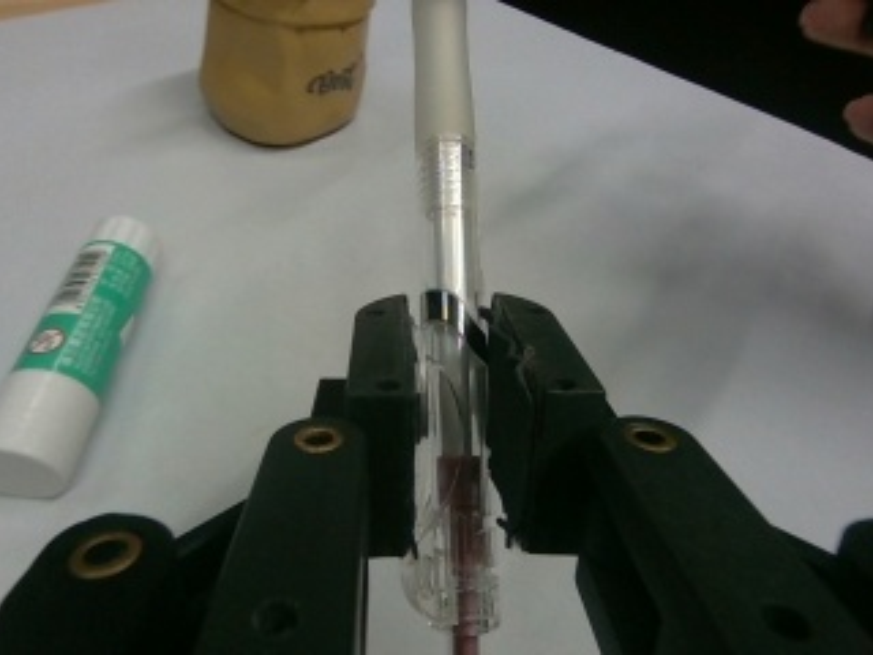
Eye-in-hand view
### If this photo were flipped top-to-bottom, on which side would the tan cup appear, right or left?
left

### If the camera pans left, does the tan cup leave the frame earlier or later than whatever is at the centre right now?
later

